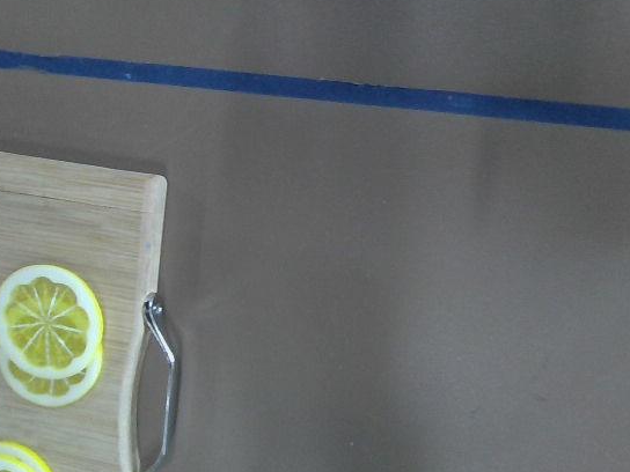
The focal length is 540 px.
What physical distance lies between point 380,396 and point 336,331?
0.040 meters

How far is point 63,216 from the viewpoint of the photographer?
26.9cm

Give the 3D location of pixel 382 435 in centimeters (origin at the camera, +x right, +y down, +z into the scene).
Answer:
(3.5, 10.3, 27.8)

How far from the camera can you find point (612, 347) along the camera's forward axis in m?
0.255

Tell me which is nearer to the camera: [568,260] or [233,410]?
[568,260]

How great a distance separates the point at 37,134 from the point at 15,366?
4.78 inches

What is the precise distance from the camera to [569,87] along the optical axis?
0.794 feet

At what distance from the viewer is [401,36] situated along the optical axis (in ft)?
0.820

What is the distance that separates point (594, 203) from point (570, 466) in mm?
131

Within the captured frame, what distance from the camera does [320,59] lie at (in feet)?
0.843

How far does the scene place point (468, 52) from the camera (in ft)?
0.808

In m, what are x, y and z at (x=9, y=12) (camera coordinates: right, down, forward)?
(-0.159, -0.117, 0.276)

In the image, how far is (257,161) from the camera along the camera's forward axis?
0.879ft

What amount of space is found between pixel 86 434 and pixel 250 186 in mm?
156

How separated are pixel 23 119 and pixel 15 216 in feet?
0.174

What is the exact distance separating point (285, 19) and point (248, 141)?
6.2 centimetres

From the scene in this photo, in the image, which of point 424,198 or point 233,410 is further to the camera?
point 233,410

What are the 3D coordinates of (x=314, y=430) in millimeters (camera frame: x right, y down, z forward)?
(0, 102, 283)

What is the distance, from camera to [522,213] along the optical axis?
9.96 inches

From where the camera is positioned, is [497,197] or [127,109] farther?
[127,109]

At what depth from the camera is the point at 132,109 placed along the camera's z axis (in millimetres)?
274
